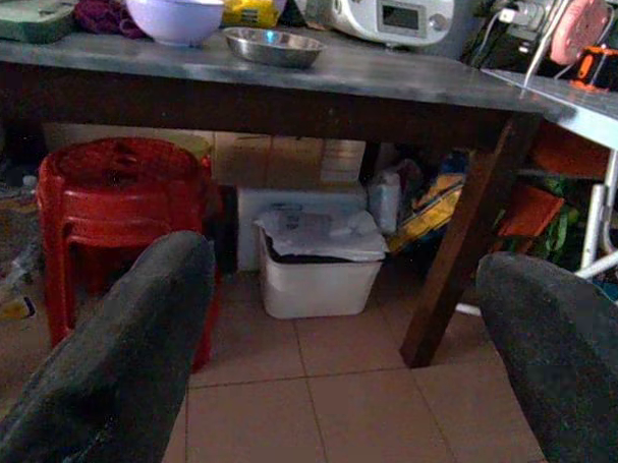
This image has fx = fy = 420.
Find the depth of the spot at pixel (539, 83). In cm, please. 91.1 centimeters.
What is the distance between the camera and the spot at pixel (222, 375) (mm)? 986 millimeters.
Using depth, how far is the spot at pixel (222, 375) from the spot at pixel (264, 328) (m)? 0.186 meters.
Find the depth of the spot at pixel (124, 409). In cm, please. 6.1 centimeters.
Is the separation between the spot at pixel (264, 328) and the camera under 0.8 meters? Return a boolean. False
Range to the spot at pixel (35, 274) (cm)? 100.3 centimeters.
